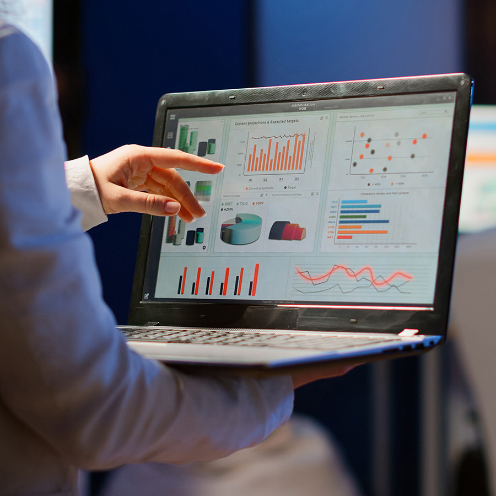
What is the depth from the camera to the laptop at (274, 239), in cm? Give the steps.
Opposite edges: (141, 219), (458, 219)
Real size parallel to the image plane ≈ 30.5 cm
Apparent size = 458 − 141 = 317 px
Focal length ≈ 1350 px
Depth = focal length × real size / apparent size = 1350 × 30.5 / 317 = 129.9 cm
